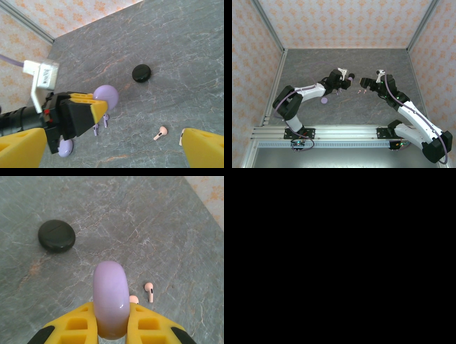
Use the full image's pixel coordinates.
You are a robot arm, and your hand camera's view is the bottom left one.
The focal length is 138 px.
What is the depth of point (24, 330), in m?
0.15
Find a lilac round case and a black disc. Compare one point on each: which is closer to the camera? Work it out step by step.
Lilac round case: pixel (109, 288), depth ≈ 7.0 cm
Black disc: pixel (56, 235), depth ≈ 18.3 cm
Compare the depths: 7.0 < 18.3
Answer: lilac round case
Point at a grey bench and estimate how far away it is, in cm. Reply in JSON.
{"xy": [168, 228], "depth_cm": 33.0}
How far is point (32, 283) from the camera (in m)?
0.17
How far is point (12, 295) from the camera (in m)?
0.15
